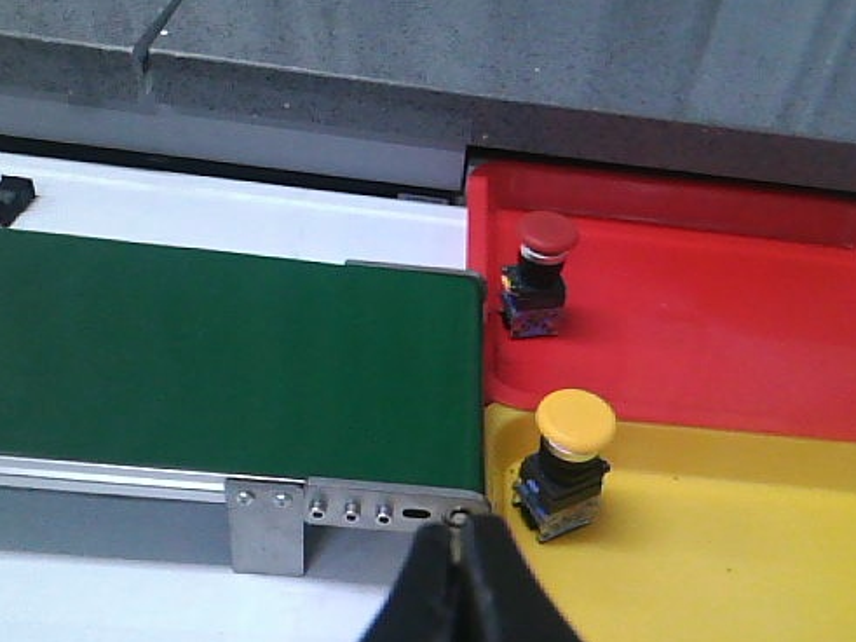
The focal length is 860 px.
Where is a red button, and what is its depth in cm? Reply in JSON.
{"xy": [548, 232], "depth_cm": 50.0}
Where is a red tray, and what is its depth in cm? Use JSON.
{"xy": [729, 307], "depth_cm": 58.5}
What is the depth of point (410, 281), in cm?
46.5
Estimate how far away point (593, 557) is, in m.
0.431
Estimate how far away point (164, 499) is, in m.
0.370
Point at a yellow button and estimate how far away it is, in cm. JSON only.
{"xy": [574, 417], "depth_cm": 39.6}
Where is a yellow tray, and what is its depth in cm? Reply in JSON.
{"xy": [802, 601], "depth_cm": 42.5}
